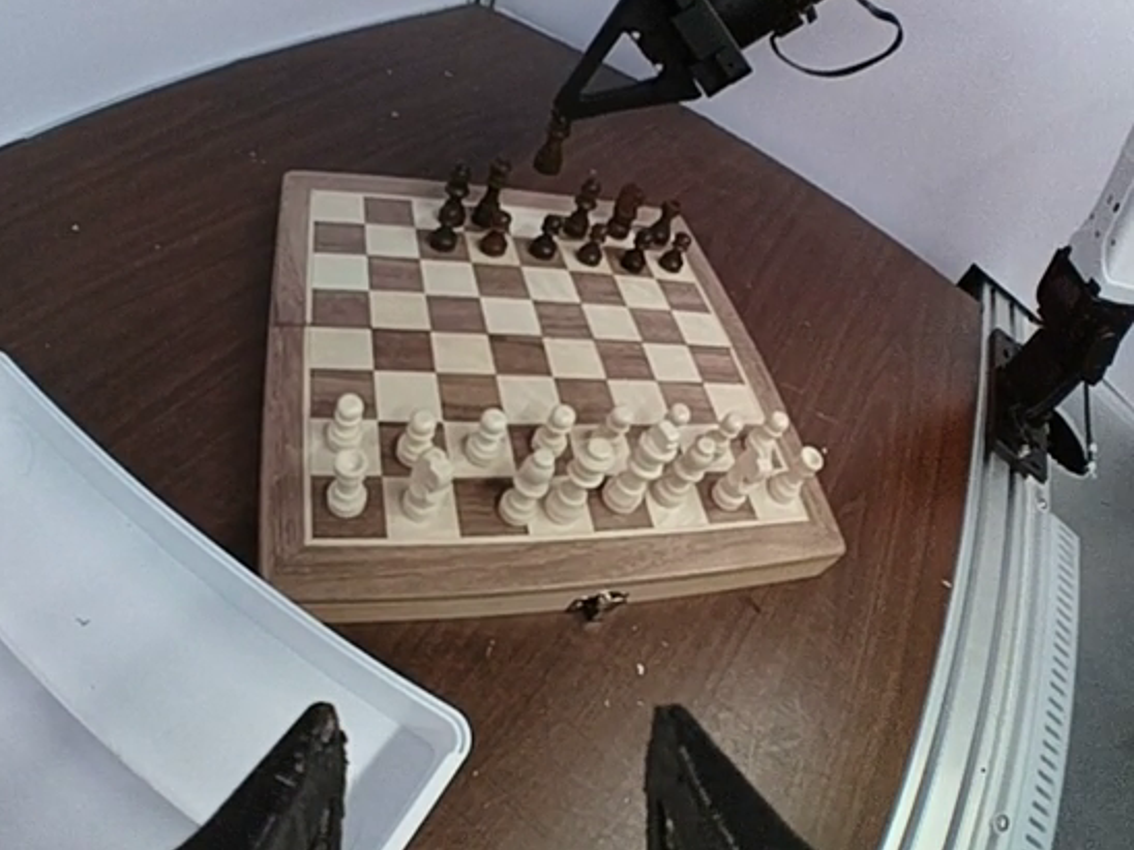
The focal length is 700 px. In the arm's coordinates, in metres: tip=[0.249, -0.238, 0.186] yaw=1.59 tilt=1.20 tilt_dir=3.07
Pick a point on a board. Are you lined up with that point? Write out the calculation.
Board: pixel (392, 321)
Spot straight below the gripper: (405, 830)
Offset right in the picture ≈ -0.024 m
Offset up in the picture ≈ 0.241 m
Picture right, in the arm's axes = (cos(yaw), sin(yaw)) = (cos(1.59), sin(1.59)) = (-0.019, 1.000)
Picture up, in the arm's axes = (-sin(yaw), cos(yaw)) = (-1.000, -0.019)
Move = offset right * picture right + offset up * picture up = -0.024 * (-0.019, 1.000) + 0.241 * (-1.000, -0.019) = (-0.241, -0.029) m
Target = tip + move = (0.249, -0.238) + (-0.241, -0.029) = (0.008, -0.267) m
Distance to move = sqrt((-0.241)^2 + (-0.029)^2) = 0.243 m
Lined up (within 0.02 m)? 0.243 >= 0.02, so no
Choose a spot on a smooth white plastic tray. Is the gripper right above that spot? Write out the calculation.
Smooth white plastic tray: pixel (50, 673)
Spot straight below the gripper: (405, 830)
Offset right in the picture ≈ -0.141 m
Offset up in the picture ≈ 0.040 m
Picture right, in the arm's axes = (cos(yaw), sin(yaw)) = (cos(1.59), sin(1.59)) = (-0.019, 1.000)
Picture up, in the arm's axes = (-sin(yaw), cos(yaw)) = (-1.000, -0.019)
Move = offset right * picture right + offset up * picture up = -0.141 * (-0.019, 1.000) + 0.040 * (-1.000, -0.019) = (-0.037, -0.142) m
Target = tip + move = (0.249, -0.238) + (-0.037, -0.142) = (0.212, -0.380) m
Distance to move = sqrt((-0.037)^2 + (-0.142)^2) = 0.147 m
Lined up (within 0.02 m)? 0.147 >= 0.02, so no
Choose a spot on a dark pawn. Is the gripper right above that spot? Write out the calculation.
Dark pawn: pixel (671, 259)
Spot straight below the gripper: (405, 830)
Offset right in the picture ≈ 0.148 m
Offset up in the picture ≈ 0.338 m
Picture right, in the arm's axes = (cos(yaw), sin(yaw)) = (cos(1.59), sin(1.59)) = (-0.019, 1.000)
Picture up, in the arm's axes = (-sin(yaw), cos(yaw)) = (-1.000, -0.019)
Move = offset right * picture right + offset up * picture up = 0.148 * (-0.019, 1.000) + 0.338 * (-1.000, -0.019) = (-0.341, 0.142) m
Target = tip + move = (0.249, -0.238) + (-0.341, 0.142) = (-0.092, -0.096) m
Distance to move = sqrt((-0.341)^2 + 0.142^2) = 0.369 m
Lined up (within 0.02 m)? 0.369 >= 0.02, so no
